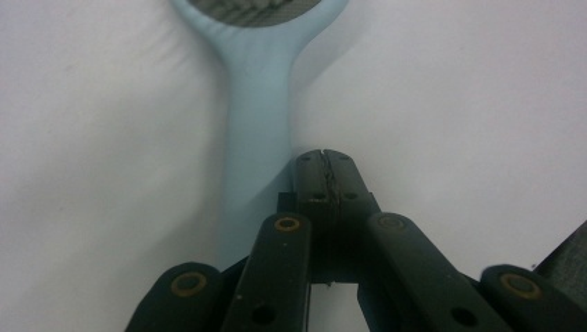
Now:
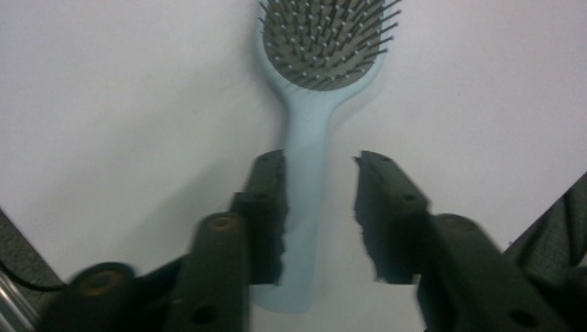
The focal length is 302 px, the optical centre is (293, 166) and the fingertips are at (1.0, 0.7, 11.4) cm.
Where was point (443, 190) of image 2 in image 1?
[438, 186]
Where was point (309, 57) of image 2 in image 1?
out of view
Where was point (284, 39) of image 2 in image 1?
out of view
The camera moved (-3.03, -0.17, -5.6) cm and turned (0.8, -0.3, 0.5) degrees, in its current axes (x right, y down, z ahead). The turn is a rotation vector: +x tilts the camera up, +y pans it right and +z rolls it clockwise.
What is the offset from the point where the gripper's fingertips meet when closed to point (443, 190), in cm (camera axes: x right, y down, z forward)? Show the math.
Match in image 1: (438, 186)
Lens distortion: small
Corrected for the turn = (438, 186) rotated by (-0.8, 0.3, -0.5) degrees = (440, 189)
Disparity in x = 440 - 443 = -3 px, too small to triangulate
Estimated depth ≈ 17.6 cm
Right of the camera = (x - centre x) · depth / focal length = (443 - 293) · 17.6 / 302 = 8.7 cm
Down from the camera = (y - centre y) · depth / focal length = (190 - 166) · 17.6 / 302 = 1.4 cm
Offset = (right, down, depth) - fingertips = (8.7, 1.4, 17.6) - (1.0, 0.7, 11.4) = (7.7, 0.7, 6.2) cm
Is that point where the fingertips would close? no
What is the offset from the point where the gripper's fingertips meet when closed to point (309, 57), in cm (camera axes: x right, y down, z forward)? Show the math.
Match in image 1: out of view, so can't triangulate
Estimated depth ≈ 15.2 cm
Right of the camera = (x - centre x) · depth / focal length = (309 - 293) · 15.2 / 302 = 0.8 cm
Down from the camera = (y - centre y) · depth / focal length = (57 - 166) · 15.2 / 302 = -5.5 cm
Offset = (right, down, depth) - fingertips = (0.8, -5.5, 15.2) - (1.0, 0.7, 11.4) = (-0.2, -6.2, 3.8) cm
Is that point where the fingertips would close? no
